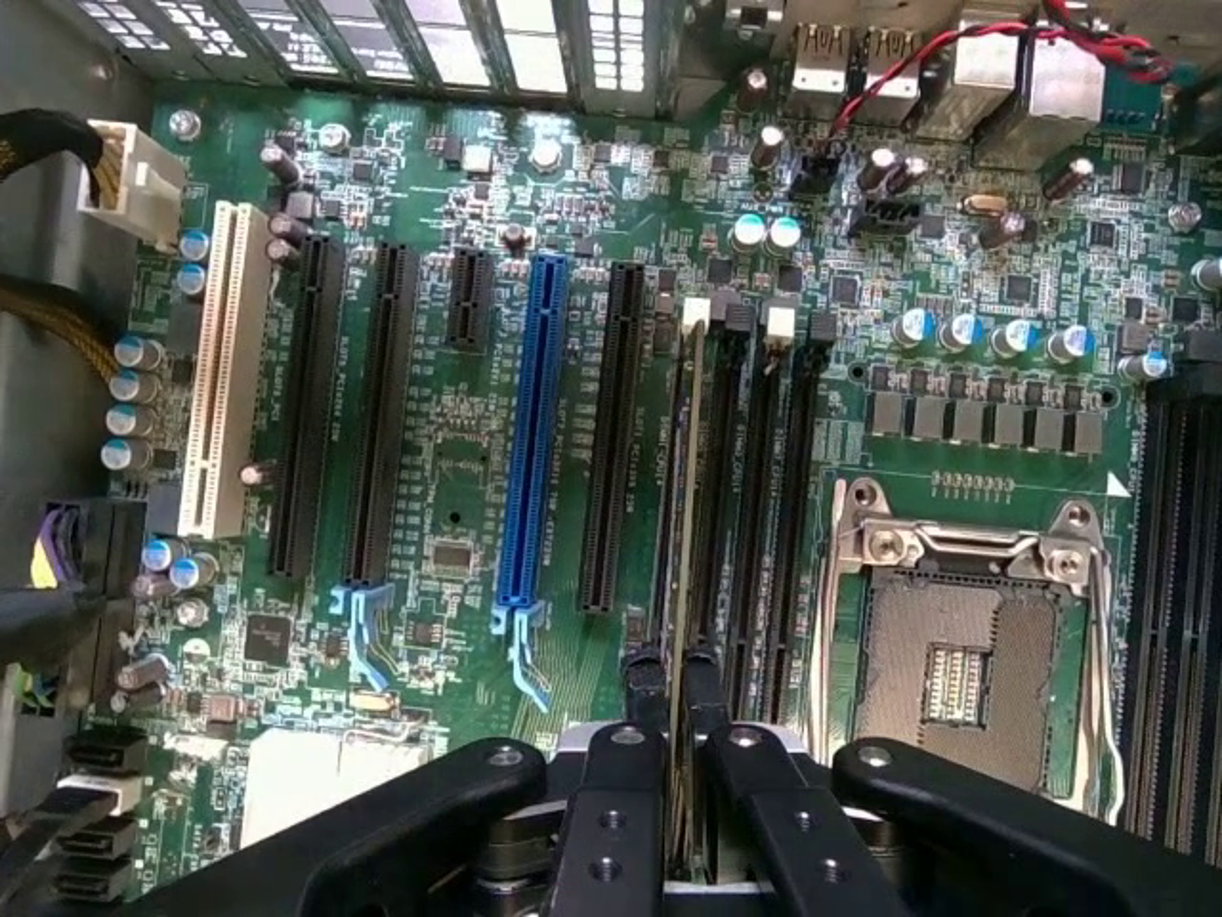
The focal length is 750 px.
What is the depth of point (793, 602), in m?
0.193
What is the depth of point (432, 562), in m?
0.201
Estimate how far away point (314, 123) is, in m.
0.204
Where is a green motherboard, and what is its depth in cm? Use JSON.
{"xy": [438, 518], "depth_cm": 20.1}
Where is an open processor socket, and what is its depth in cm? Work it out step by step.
Location: (963, 650)
Edge pixels: (816, 633), (1108, 662)
Apparent size = √((1108 − 816)² + (662 − 633)²) = 293 px
Real size ≈ 7.5 cm
Distance from the camera = focal length × real size / apparent size = 750 × 7.5 / 293 = 19.2 cm
